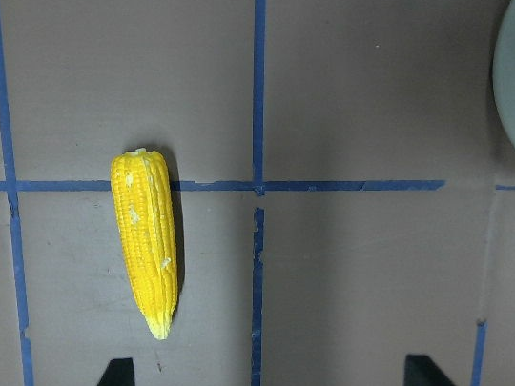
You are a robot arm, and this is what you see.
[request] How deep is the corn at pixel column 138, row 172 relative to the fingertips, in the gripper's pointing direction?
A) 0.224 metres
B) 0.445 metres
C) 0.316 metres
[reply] A)
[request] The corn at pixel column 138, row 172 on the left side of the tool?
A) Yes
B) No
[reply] A)
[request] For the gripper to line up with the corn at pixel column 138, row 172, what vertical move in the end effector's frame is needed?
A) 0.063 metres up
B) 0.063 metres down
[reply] A)
